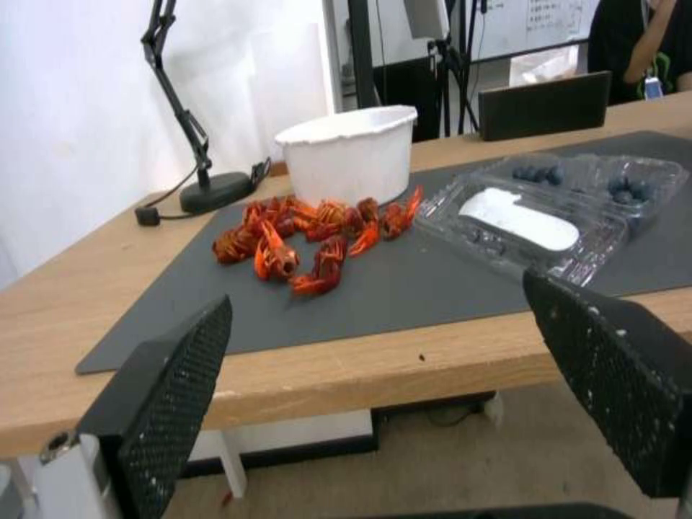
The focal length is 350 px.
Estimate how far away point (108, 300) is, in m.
0.430
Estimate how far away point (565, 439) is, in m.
1.122
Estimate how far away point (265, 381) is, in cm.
26.7
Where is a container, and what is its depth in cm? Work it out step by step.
Pixel: (349, 157)
Opposite edges: (288, 165), (409, 152)
Apparent span = sqrt((409 - 288)**2 + (165 - 152)**2) = 122 px
True span ~ 18.1 cm
Distance from the camera = focal length * true span / apparent span = 350 * 18.1 / 122 = 51.9 cm
